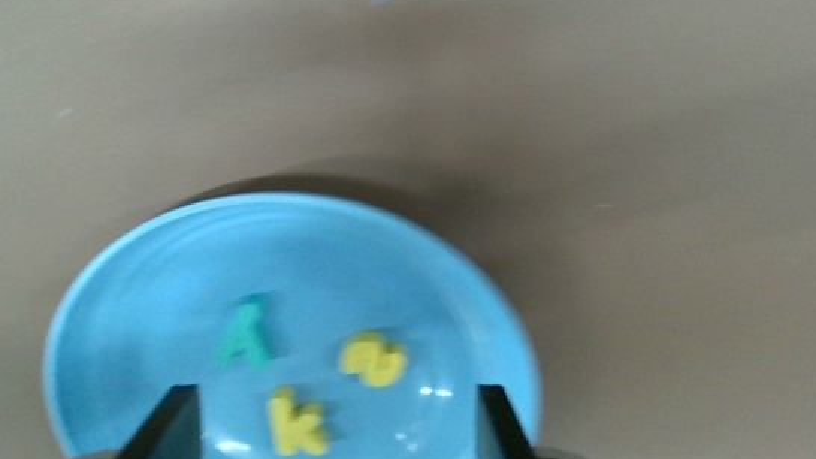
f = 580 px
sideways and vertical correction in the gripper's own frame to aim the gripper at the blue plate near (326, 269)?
9 mm to the left, 24 mm up
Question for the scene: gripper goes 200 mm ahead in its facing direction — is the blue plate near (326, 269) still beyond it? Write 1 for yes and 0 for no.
0
